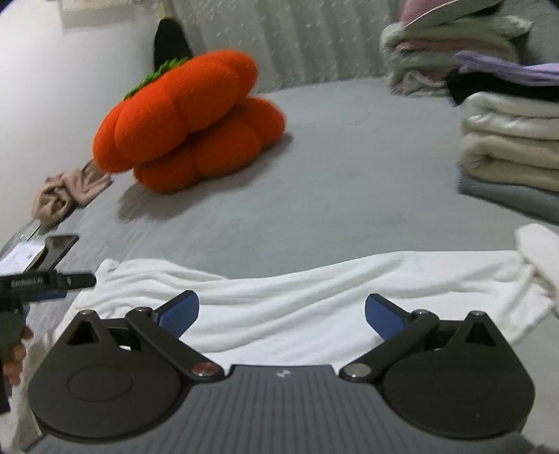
Estimate the camera's range to the spot at pixel <498, 203>.
Answer: around 0.269 meters
Work out whether the spot at pixel <121, 127> or the spot at pixel <91, 302> is the more distant one.
Answer: the spot at pixel <121, 127>
Give the depth of the spot at pixel <276, 345> relative to the camera.
Answer: around 0.201 meters
In this picture, how far from the camera is the spot at pixel <307, 89>?
Answer: around 1.207 meters
Out of the spot at pixel <135, 432> and the spot at pixel <92, 88>, which is closer in?
Answer: the spot at pixel <135, 432>
Give an estimate of the distance between the spot at pixel <92, 88> and the spot at pixel <135, 432>.
Answer: around 2.236 meters
